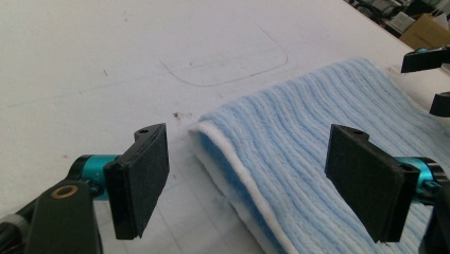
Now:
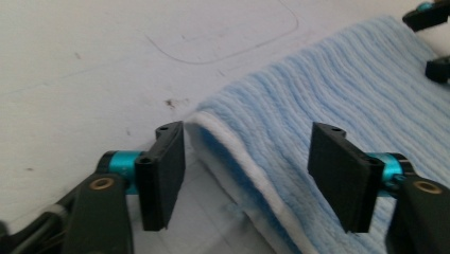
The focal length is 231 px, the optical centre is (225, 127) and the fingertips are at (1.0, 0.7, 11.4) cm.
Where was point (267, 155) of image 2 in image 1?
[252, 159]
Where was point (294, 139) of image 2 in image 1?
[275, 150]
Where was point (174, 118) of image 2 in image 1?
[179, 127]
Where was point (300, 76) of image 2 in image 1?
[285, 102]
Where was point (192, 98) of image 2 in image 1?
[195, 113]
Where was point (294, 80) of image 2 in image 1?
[279, 105]
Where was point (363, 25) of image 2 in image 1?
[342, 65]
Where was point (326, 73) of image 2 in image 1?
[307, 101]
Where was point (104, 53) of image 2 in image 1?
[126, 72]
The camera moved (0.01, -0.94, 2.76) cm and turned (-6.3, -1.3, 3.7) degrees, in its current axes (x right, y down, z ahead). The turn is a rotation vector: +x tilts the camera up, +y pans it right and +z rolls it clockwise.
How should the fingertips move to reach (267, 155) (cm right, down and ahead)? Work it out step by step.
Same point in image 1: (252, 159)
Lens distortion: small
Without the rotation = (252, 159) rotated by (6.3, 1.3, -3.7) degrees = (258, 132)
Parallax in y = 132 - 155 = -23 px
Pixels from centre = 132 - 127 = 5 px
Depth = (focal length × move down - pixels from centre × move ahead) / parallax = (231 × (-0.94) - 5 × 2.76) / (-23) = (-217.14 - 13.8) / (-23) = -230.94 / (-23) = 10.0 cm
Right of the camera = (x - centre x) × depth / focal length = (267 - 225) × 10.0 / 231 = 1.8 cm
Down from the camera = (y - centre y) × depth / focal length = (155 - 127) × 10.0 / 231 = 1.2 cm
From the fingertips = (right, down, depth) - fingertips = (1.8, 1.2, 10.0) - (1.0, 0.7, 11.4) = (0.8, 0.5, -1.4) cm
Would closing now pinch that exact spot? yes
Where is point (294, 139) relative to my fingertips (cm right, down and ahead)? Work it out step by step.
Same point in image 1: (275, 150)
Lens distortion: small
Without the rotation = (275, 150) rotated by (6.3, 1.3, -3.7) degrees = (281, 121)
Parallax in y = 121 - 139 = -18 px
Pixels from centre = 121 - 127 = -6 px
Depth = (focal length × move down - pixels from centre × move ahead) / parallax = (231 × (-0.94) - (-6) × 2.76) / (-18) = (-217.14 - (-16.56)) / (-18) = -200.58 / (-18) = 11.1 cm
Right of the camera = (x - centre x) × depth / focal length = (294 - 225) × 11.1 / 231 = 3.3 cm
Down from the camera = (y - centre y) × depth / focal length = (139 - 127) × 11.1 / 231 = 0.6 cm
From the fingertips = (right, down, depth) - fingertips = (3.3, 0.6, 11.1) - (1.0, 0.7, 11.4) = (2.3, -0.1, -0.3) cm
Would closing now pinch that exact spot? maybe
